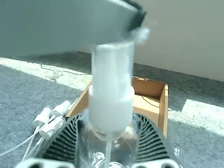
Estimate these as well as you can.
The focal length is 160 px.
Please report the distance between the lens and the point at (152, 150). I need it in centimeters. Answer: 8.6 centimeters
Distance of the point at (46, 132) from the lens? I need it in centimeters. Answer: 24.5 centimeters
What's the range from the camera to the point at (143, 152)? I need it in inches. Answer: 3.4 inches
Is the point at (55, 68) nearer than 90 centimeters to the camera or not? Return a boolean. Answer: True
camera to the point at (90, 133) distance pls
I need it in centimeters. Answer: 10.2 centimeters
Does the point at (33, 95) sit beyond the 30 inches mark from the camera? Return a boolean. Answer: False
